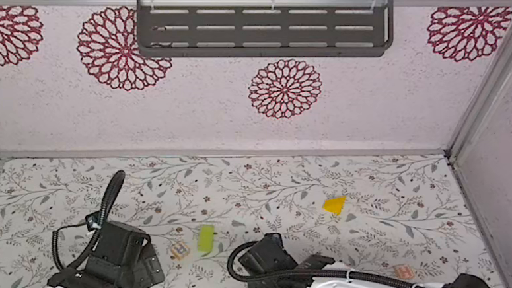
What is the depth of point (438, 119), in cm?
120.7
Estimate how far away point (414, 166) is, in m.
1.218
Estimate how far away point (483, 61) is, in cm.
109.3
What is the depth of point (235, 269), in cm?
80.4
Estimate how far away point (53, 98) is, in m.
1.156
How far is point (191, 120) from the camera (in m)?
1.217
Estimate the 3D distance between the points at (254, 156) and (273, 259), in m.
0.545
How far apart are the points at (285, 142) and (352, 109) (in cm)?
18.3
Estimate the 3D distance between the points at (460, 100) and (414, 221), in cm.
32.2
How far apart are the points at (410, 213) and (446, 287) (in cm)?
63.6
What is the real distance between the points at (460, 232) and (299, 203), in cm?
35.7
